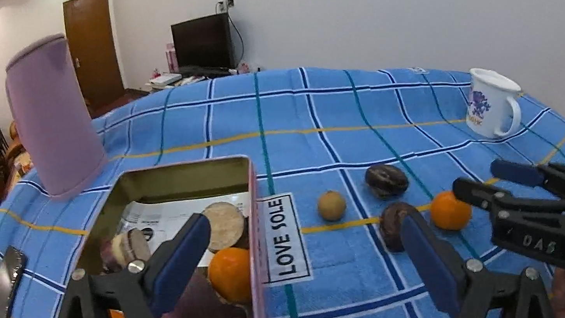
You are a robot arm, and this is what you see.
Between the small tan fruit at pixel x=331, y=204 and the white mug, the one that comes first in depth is the small tan fruit.
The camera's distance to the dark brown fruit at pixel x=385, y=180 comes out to 21 centimetres.
